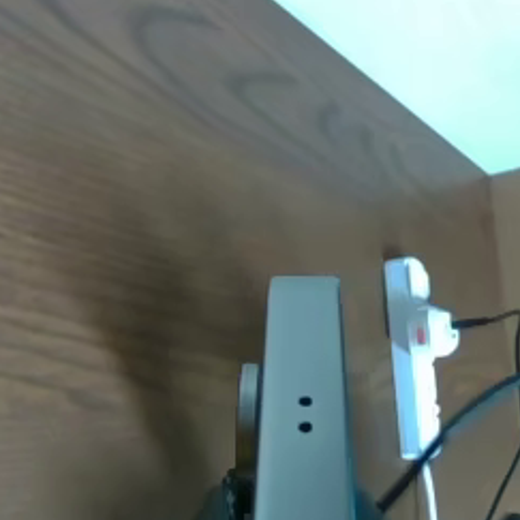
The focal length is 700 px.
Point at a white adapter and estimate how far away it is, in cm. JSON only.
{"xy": [422, 332], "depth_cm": 68.5}
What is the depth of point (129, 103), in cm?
44.0
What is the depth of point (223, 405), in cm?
47.6
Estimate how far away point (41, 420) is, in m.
0.35
